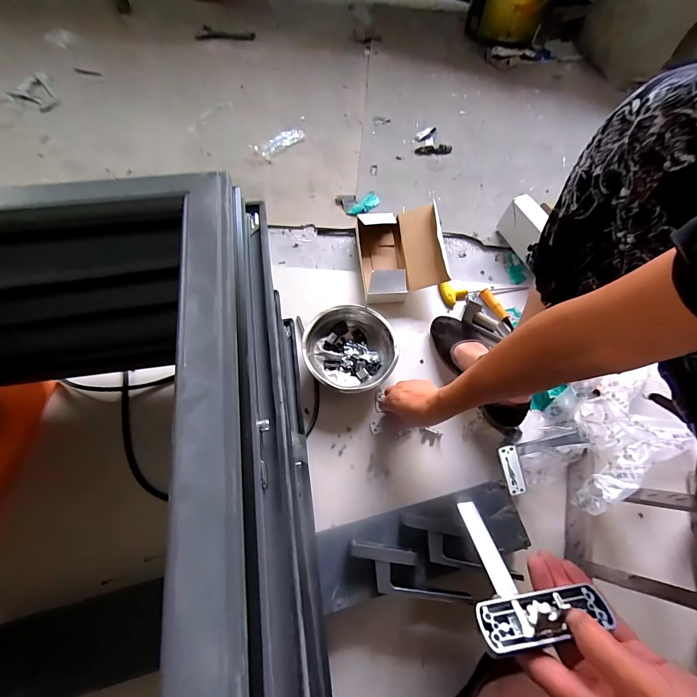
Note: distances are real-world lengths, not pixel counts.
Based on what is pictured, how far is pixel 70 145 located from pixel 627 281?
1291 mm

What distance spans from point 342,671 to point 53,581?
1.471ft

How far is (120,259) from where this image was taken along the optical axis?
36.0 centimetres

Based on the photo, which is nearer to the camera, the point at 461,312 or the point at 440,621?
the point at 440,621

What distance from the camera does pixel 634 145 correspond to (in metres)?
0.339

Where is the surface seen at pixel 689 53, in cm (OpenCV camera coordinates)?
(109.3, -94.6, 110.8)

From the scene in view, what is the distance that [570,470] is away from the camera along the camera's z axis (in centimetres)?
61.5

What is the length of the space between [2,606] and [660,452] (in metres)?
1.033

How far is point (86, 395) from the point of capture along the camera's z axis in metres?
0.649

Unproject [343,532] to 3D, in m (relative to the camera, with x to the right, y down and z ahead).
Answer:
(-0.007, 0.272, 0.510)

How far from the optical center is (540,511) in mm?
605

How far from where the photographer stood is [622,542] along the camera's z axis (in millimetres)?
598

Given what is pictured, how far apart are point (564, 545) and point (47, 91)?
1.754 m

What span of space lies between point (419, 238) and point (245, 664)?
78.6 centimetres

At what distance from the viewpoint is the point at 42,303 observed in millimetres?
390

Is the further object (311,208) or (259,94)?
(259,94)

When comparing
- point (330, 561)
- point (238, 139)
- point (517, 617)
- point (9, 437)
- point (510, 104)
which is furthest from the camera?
point (510, 104)

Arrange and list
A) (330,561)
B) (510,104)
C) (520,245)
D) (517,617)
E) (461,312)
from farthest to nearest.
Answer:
(510,104)
(520,245)
(461,312)
(330,561)
(517,617)

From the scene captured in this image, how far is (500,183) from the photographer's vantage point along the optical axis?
3.204 ft

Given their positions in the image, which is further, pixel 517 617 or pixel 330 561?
pixel 330 561

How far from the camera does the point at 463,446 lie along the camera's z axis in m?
0.650

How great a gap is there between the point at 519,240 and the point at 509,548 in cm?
70.2

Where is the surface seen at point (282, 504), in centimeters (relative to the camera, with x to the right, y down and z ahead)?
(-4.8, 11.5, 25.5)
